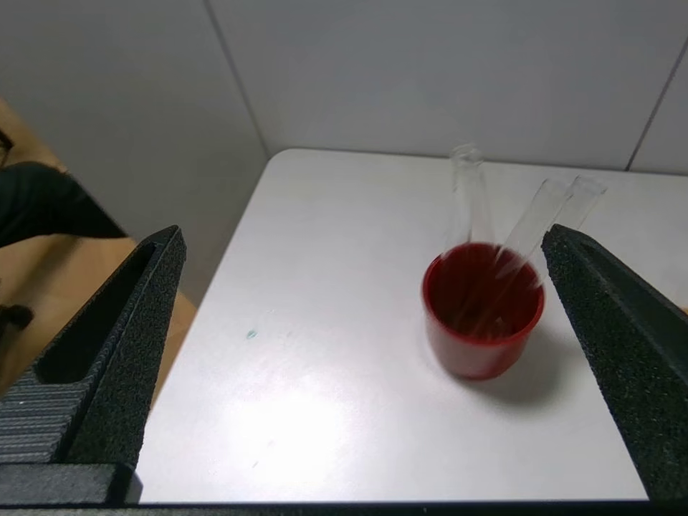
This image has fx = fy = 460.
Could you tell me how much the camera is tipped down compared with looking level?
55°
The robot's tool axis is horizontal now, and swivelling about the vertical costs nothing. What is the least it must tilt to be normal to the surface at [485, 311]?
27°
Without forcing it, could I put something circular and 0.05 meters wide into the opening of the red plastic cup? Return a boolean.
true
